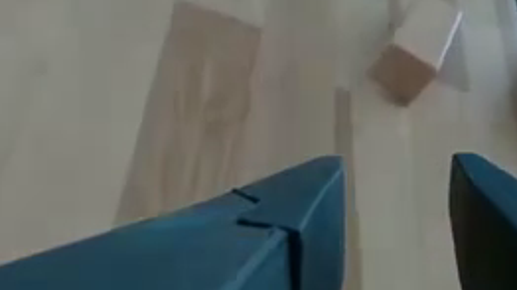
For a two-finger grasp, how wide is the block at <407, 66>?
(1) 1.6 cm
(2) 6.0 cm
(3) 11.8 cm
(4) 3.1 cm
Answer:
(4) 3.1 cm
